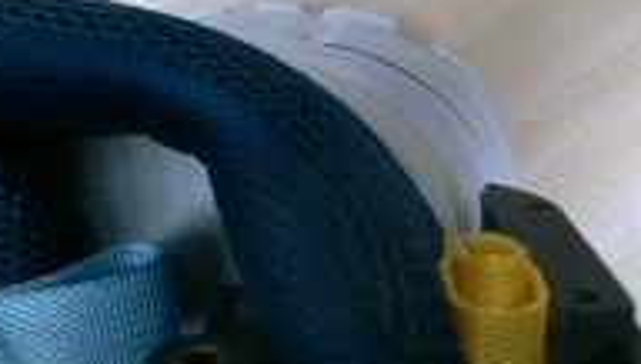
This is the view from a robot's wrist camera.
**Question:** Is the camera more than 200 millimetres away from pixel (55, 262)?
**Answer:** No.

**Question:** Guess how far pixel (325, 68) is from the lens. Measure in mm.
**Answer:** Roughly 137 millimetres.

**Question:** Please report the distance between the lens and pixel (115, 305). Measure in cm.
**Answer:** Roughly 9.4 centimetres.

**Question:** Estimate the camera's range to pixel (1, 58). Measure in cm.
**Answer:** Roughly 7.8 centimetres.

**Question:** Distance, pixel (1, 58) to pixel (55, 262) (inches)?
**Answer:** Roughly 1.1 inches.

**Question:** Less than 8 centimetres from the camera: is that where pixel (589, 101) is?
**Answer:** No.

